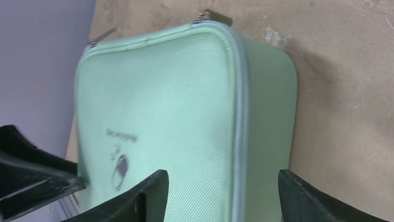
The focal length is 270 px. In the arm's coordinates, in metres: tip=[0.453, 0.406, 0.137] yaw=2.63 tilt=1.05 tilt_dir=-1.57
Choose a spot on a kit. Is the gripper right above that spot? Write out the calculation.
Kit: at (169, 105)
Spot straight below the gripper: (309, 159)
Error right in the picture ≈ -0.072 m
Error up in the picture ≈ 0.045 m
Picture right, in the arm's axes = (cos(yaw), sin(yaw)) = (cos(2.63), sin(2.63)) = (-0.872, 0.490)
Picture up, in the arm's axes = (-sin(yaw), cos(yaw)) = (-0.490, -0.872)
Move = error right × picture right + error up × picture up = -0.072 × (-0.872, 0.490) + 0.045 × (-0.490, -0.872) = (0.041, -0.075) m
Target = tip + move = (0.453, 0.406) + (0.041, -0.075) = (0.494, 0.331) m
Distance to move = √(0.041² + (-0.075)²) = 0.085 m
Lined up (within 0.02 m)? 0.085 ≥ 0.02, so no
